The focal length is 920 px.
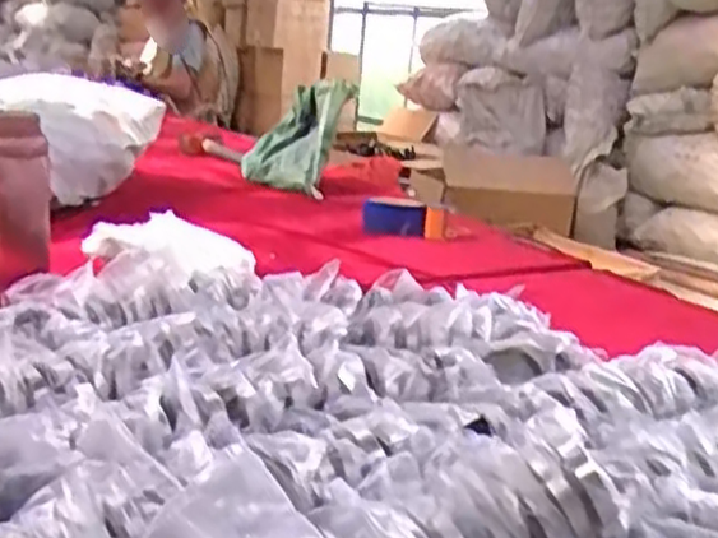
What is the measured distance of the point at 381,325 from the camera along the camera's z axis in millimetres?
936

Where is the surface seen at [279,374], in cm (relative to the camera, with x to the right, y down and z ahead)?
(-6.7, 8.9, 77.8)

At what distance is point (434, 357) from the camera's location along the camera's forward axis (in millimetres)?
847

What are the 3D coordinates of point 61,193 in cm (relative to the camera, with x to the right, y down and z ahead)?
(-51.2, -13.1, 157.5)

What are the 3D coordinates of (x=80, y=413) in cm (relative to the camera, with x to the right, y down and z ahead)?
(-20.3, 10.6, 66.9)

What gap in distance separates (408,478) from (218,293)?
16.88 inches

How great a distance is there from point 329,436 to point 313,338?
23.2 cm

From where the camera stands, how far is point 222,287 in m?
1.02

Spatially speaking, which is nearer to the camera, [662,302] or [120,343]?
[120,343]

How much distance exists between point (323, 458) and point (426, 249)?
1.02 meters

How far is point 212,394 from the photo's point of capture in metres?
0.73

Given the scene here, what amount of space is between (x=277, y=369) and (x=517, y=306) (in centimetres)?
32.6

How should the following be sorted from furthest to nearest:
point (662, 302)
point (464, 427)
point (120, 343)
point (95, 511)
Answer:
1. point (662, 302)
2. point (120, 343)
3. point (464, 427)
4. point (95, 511)

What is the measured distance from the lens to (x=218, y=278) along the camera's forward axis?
1035 mm

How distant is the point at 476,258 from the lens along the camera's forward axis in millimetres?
1669

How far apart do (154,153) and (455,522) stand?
5.921 ft

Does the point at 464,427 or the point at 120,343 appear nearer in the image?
the point at 464,427

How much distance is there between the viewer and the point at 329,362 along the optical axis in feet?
2.62

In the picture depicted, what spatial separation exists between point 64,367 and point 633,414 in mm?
466

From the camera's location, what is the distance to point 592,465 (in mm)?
594

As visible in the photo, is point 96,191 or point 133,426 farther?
point 96,191

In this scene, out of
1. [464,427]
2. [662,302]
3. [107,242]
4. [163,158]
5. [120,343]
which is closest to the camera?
[464,427]

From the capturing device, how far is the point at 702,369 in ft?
2.90
